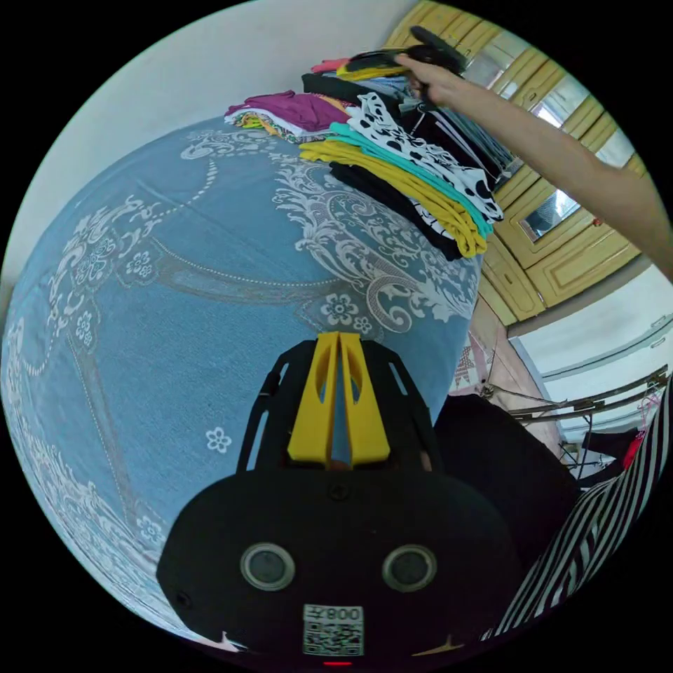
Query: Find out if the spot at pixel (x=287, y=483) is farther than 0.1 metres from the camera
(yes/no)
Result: no
